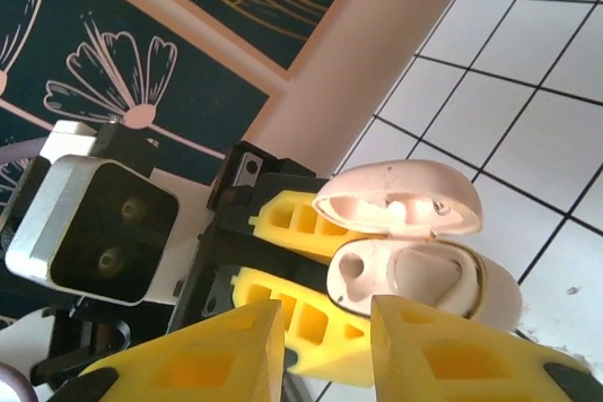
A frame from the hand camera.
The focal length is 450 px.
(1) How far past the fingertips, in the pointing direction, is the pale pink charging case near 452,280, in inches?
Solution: 0.6 in.
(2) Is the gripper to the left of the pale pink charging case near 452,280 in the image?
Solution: Yes.
